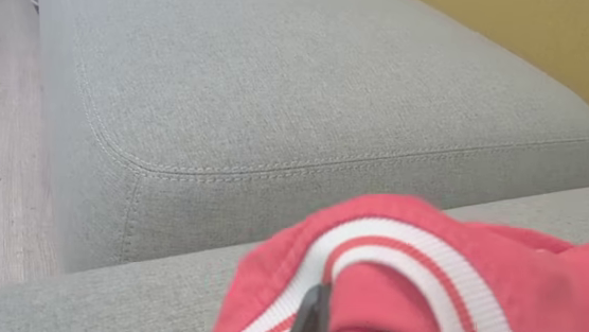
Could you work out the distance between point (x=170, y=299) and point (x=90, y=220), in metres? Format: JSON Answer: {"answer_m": 0.211}
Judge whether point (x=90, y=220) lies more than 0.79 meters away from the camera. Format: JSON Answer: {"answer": false}
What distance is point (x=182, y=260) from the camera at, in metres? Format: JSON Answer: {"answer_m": 0.240}
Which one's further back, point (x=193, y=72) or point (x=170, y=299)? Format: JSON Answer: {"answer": "point (x=193, y=72)"}
